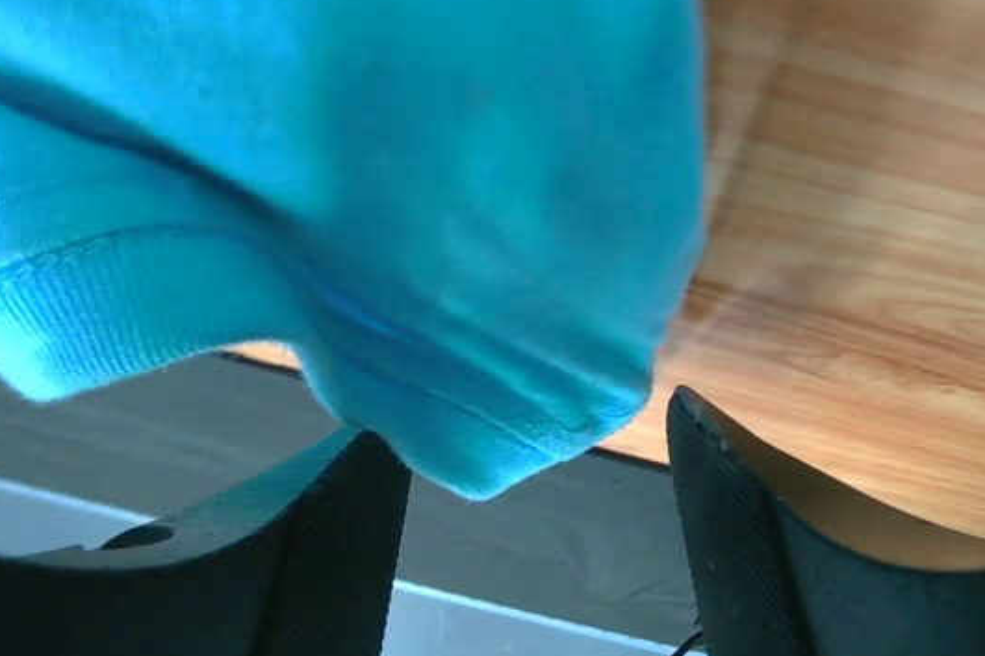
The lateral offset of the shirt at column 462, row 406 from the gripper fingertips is 1.6 cm to the left.
